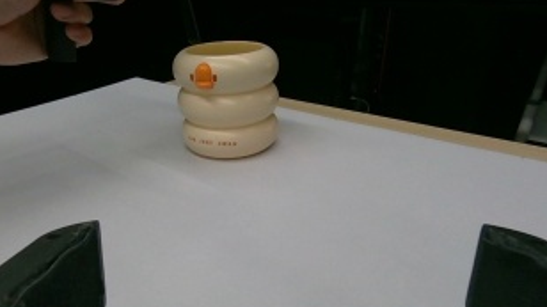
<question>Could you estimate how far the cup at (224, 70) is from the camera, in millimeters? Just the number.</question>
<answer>338</answer>
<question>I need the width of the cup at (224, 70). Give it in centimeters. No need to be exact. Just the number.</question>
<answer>10</answer>
